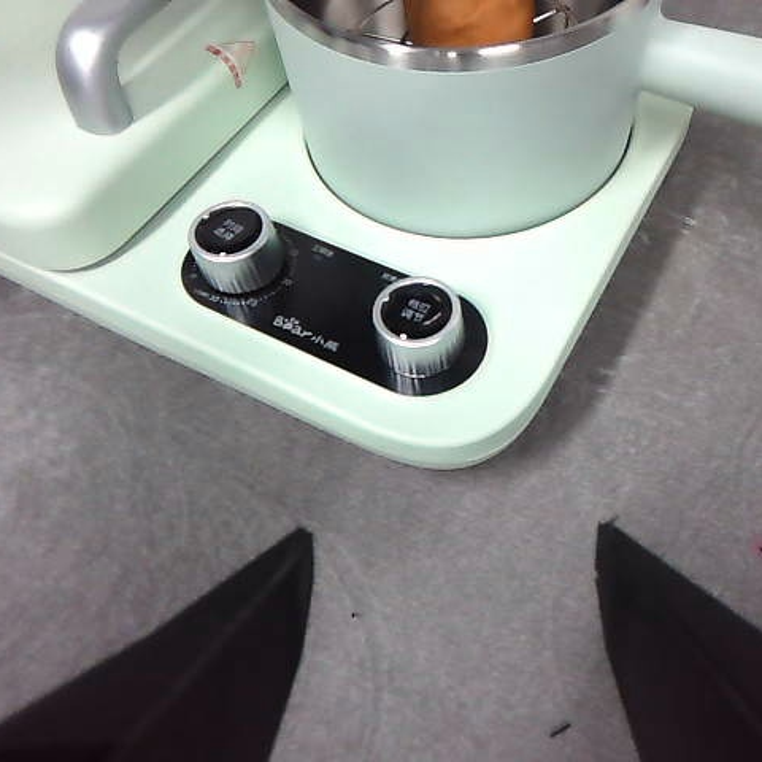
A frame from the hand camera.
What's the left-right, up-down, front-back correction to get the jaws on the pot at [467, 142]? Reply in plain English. The pot is 6 mm to the right, 58 mm up and 174 mm forward.
